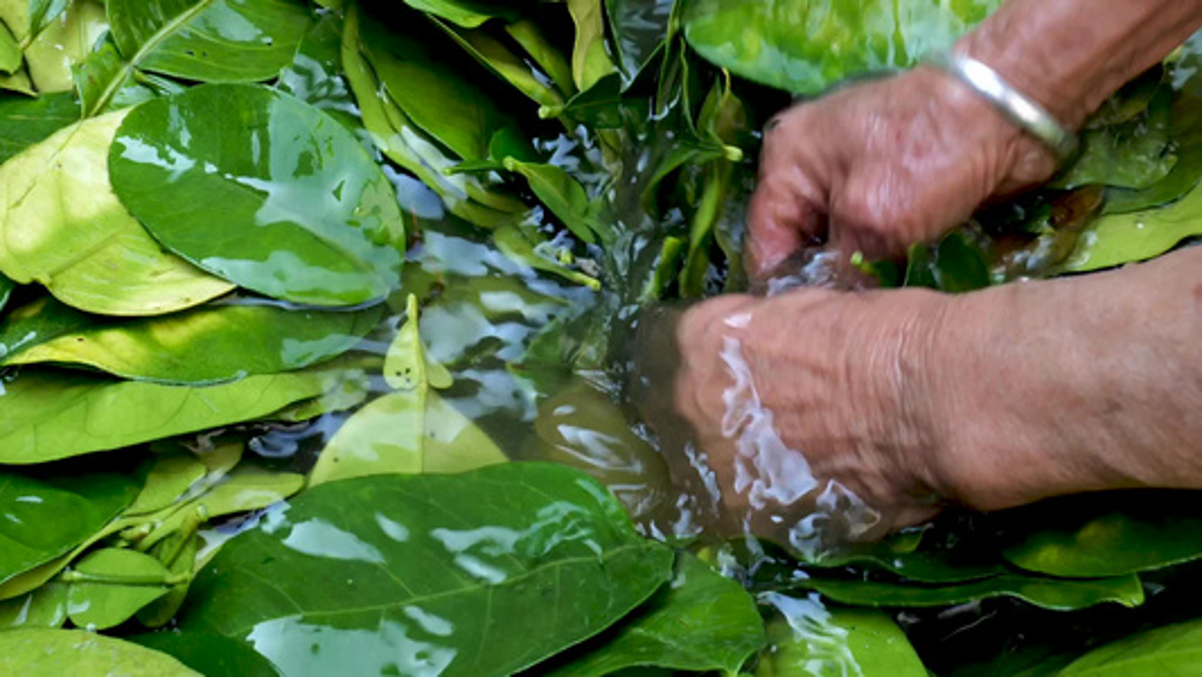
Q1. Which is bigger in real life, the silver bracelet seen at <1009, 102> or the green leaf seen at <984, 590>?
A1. green leaf

